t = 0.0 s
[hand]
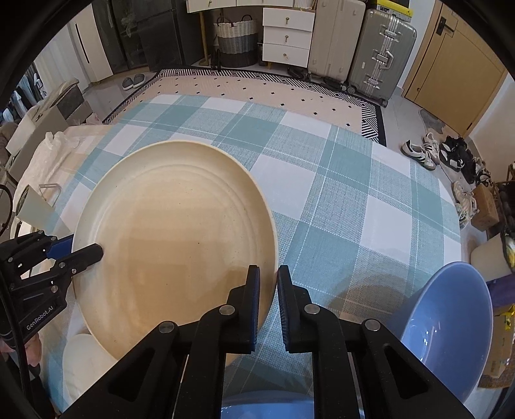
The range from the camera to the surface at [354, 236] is 22 centimetres.
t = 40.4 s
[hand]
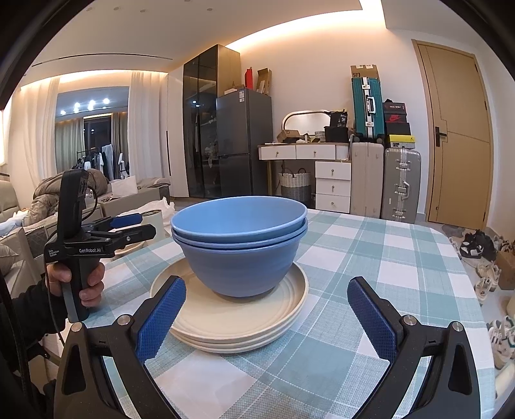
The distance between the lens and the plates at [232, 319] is 23 centimetres.
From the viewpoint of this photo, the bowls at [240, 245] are 18 centimetres away.
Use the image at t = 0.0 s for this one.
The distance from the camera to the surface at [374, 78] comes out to 102 centimetres.
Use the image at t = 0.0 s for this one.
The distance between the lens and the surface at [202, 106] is 32 centimetres.
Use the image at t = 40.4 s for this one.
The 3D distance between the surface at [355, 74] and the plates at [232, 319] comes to 251 centimetres.
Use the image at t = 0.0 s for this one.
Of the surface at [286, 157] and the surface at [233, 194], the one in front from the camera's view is the surface at [233, 194].
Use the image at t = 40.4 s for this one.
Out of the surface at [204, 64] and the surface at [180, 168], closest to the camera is the surface at [204, 64].
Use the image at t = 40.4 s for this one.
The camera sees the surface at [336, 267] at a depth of 35 centimetres.
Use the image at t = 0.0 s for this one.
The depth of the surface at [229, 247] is 16 centimetres.
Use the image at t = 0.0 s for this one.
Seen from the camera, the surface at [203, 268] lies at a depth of 16 centimetres.
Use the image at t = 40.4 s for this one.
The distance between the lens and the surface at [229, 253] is 18 centimetres.
